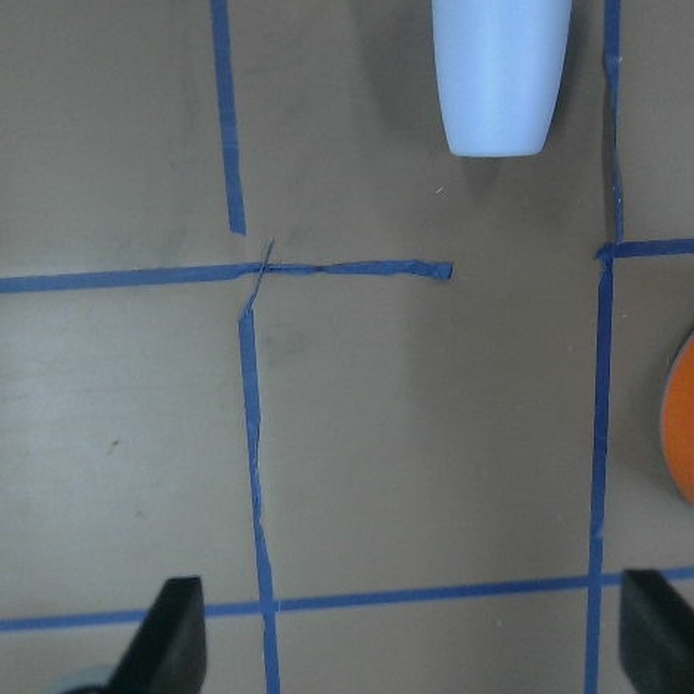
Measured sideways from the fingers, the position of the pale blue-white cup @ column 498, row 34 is 60 millimetres to the right.
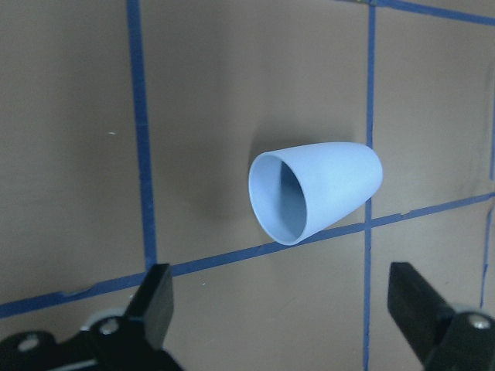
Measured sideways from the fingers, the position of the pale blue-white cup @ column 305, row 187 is 24 millimetres to the right.
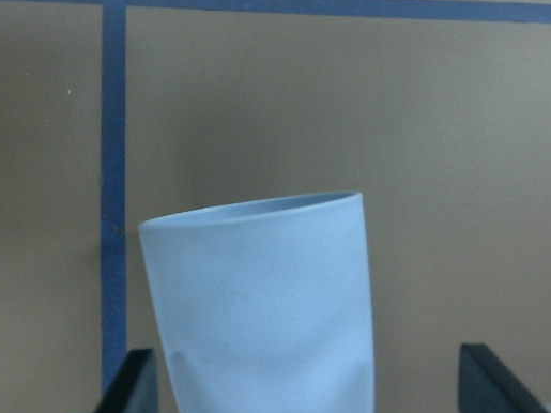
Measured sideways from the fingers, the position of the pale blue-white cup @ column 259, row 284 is 15 millimetres to the left.
